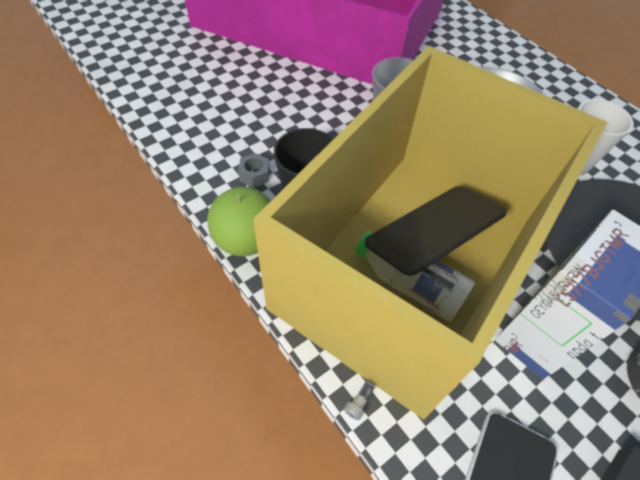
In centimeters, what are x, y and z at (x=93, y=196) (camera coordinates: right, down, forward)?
(-69.0, -13.3, 140.5)

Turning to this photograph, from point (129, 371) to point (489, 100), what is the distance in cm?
100.7

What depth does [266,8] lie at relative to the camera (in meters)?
0.713

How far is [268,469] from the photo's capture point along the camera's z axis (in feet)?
3.308

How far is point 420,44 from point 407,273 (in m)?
0.502

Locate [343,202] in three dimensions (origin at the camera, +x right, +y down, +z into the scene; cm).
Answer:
(2.6, -4.2, 51.7)

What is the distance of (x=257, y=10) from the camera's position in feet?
2.371

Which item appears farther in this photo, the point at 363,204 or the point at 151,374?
the point at 151,374

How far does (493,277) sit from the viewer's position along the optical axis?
54.4 centimetres

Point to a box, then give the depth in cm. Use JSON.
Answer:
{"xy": [580, 299], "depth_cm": 37.8}

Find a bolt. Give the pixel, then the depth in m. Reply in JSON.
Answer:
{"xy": [359, 402], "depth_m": 0.447}

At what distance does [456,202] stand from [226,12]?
49.9cm

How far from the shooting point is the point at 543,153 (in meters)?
0.508

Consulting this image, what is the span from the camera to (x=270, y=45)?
764 millimetres

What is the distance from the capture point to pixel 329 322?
1.405ft

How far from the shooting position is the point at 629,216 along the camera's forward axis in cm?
60.1

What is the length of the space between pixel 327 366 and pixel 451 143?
0.311 meters

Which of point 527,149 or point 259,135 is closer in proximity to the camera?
point 527,149

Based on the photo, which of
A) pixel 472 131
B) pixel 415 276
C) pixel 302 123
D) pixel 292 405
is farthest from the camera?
pixel 292 405
